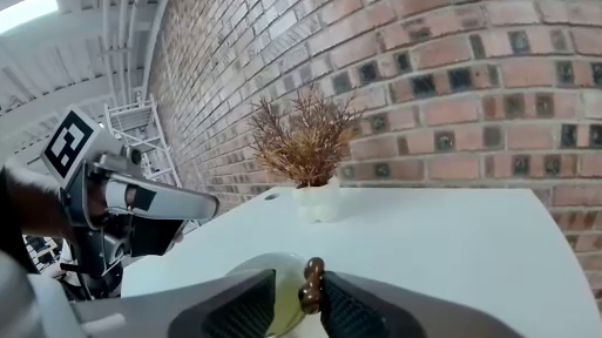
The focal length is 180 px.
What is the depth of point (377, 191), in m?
0.430
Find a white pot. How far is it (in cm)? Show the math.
Pixel: (318, 203)
Opposite edges: (297, 209), (339, 197)
Apparent size = sqrt((339 - 297)^2 + (209 - 197)^2) = 44 px
Actual size: about 9.1 cm
Distance from the camera = focal length * actual size / apparent size = 180 * 9.1 / 44 = 37.2 cm
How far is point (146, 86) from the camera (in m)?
1.985
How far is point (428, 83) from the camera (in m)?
0.286
